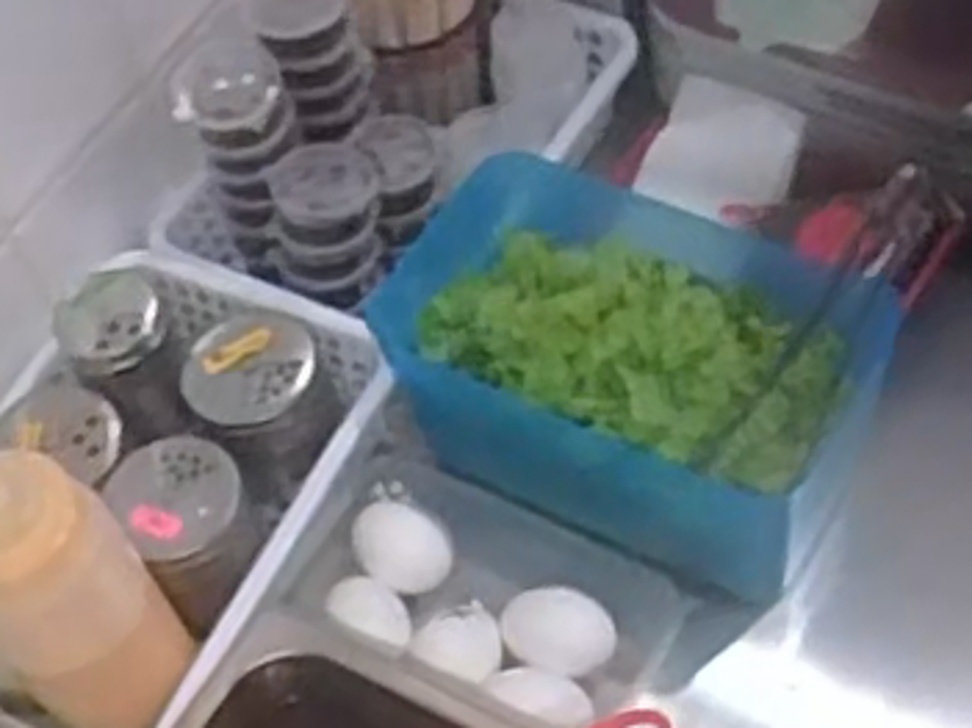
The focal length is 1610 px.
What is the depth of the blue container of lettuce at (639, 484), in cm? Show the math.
Edges: (371, 295), (850, 478)
Physical span ≈ 23.5 cm
Span in the image = sqrt((850 - 371)^2 + (478 - 295)^2) = 513 px
Distance from the camera = focal length * physical span / span in the image = 1610 * 23.5 / 513 = 73.8 cm
